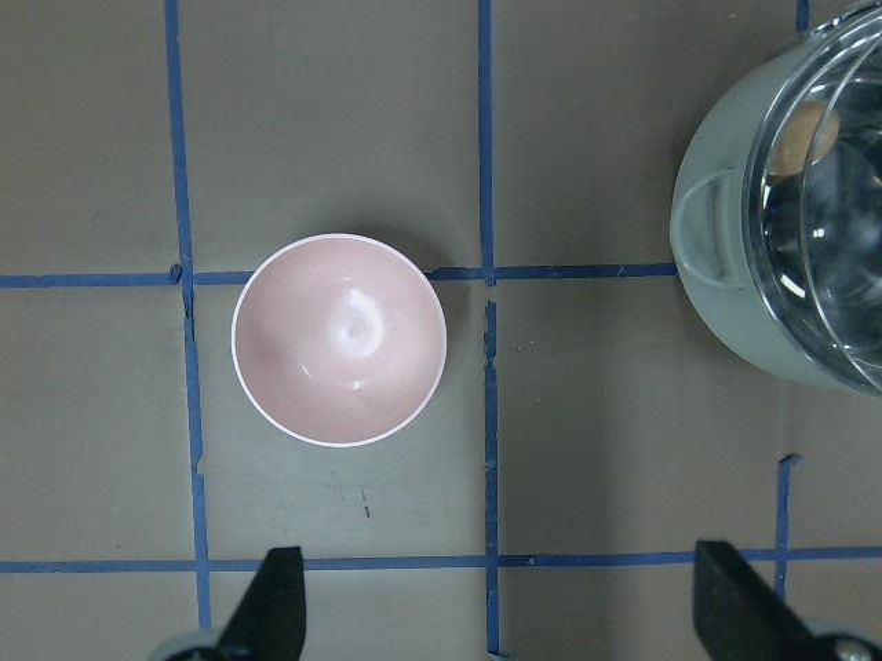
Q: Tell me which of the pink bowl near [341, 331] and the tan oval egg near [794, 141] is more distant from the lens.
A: pink bowl
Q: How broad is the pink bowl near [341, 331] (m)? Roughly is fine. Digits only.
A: 0.15
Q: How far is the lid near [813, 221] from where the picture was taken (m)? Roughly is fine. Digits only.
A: 0.46
